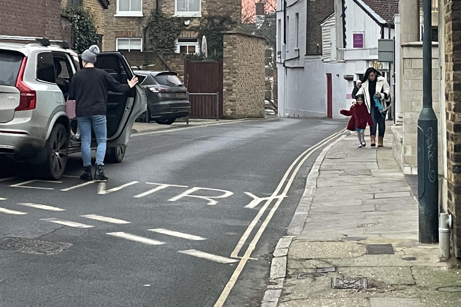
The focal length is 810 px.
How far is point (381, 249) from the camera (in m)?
7.219
